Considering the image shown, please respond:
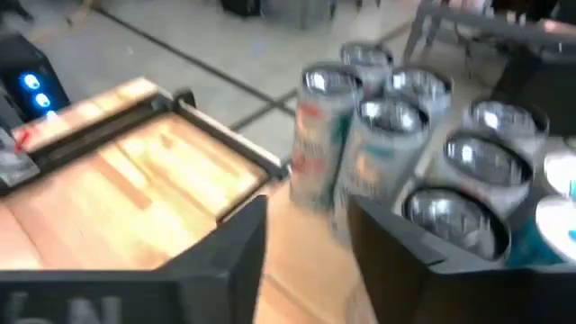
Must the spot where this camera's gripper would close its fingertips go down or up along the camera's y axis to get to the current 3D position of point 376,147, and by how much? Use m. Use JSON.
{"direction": "up", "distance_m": 0.027}

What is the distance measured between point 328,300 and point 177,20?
3.617m

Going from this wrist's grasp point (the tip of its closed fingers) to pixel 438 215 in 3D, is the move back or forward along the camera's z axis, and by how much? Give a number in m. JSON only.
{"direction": "forward", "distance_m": 0.050}

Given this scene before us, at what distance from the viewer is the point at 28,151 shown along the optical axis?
560mm

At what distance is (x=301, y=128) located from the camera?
0.879 feet

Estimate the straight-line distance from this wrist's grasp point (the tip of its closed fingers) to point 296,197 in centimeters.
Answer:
22.9

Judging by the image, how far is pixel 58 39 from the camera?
278.2 cm

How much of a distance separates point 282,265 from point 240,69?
7.958 feet

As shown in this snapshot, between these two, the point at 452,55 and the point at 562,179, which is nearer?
the point at 562,179

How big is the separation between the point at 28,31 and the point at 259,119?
106.42 inches

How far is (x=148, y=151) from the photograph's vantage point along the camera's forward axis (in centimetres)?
60.7

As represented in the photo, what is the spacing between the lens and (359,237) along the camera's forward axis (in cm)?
9.4

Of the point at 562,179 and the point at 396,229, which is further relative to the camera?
the point at 562,179

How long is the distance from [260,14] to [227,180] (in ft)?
10.996

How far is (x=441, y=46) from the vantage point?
9.293 feet

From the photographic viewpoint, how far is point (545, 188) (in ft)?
0.667

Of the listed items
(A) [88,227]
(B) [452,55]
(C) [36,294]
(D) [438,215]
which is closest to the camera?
(C) [36,294]

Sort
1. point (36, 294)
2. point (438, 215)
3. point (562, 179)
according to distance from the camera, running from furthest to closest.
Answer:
1. point (562, 179)
2. point (438, 215)
3. point (36, 294)

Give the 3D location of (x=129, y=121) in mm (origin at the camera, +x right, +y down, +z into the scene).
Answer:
(-355, -85, 657)

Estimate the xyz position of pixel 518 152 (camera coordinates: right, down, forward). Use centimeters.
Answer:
(15.3, -0.5, 19.0)

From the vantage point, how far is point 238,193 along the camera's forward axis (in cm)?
53.8

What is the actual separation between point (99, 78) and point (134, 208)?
91.79 inches

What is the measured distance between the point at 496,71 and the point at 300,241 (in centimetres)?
301.7

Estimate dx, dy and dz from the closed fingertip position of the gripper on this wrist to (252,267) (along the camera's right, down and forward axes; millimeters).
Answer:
(-20, 11, -30)

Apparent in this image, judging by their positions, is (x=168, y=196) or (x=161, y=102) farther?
(x=161, y=102)

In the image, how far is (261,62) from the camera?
8.619 ft

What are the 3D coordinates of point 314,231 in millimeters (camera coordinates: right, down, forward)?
(31, 79, 321)
